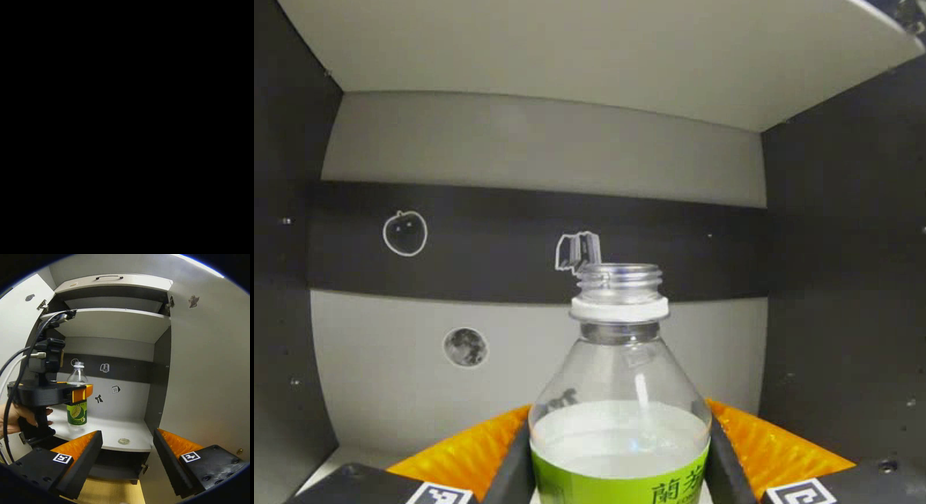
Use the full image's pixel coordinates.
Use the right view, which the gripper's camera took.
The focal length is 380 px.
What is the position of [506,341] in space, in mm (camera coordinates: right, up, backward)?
(-78, -95, -330)

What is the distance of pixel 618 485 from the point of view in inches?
3.55

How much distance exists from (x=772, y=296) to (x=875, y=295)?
0.147m

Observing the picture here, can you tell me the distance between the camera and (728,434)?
111 millimetres

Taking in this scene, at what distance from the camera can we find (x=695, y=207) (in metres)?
0.378

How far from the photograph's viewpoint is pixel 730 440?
0.351 ft

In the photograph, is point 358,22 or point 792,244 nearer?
point 358,22

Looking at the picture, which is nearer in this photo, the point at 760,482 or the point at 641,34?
the point at 760,482

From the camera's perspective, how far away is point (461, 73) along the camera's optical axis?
0.296 metres

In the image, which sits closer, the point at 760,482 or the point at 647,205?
the point at 760,482

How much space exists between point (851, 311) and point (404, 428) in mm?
455

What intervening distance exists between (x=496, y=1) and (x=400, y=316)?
30.7cm

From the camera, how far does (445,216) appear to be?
12.71 inches

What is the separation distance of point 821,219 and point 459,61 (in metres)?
0.390

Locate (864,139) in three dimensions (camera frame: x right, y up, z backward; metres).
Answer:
(0.251, 0.115, -0.257)

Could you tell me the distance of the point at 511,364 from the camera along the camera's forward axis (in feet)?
1.085

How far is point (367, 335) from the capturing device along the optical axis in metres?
0.303
